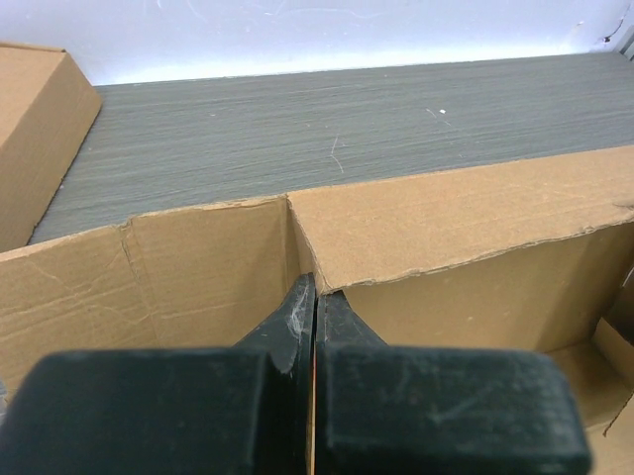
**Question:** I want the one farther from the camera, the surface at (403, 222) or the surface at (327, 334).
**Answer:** surface at (403, 222)

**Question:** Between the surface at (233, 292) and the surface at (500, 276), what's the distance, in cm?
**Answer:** 14.9

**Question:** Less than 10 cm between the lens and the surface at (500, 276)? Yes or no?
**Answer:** no

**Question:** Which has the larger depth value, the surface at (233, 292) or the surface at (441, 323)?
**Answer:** surface at (441, 323)

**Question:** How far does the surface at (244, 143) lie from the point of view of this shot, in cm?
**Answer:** 42.0

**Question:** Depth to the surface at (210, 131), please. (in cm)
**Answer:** 42.6

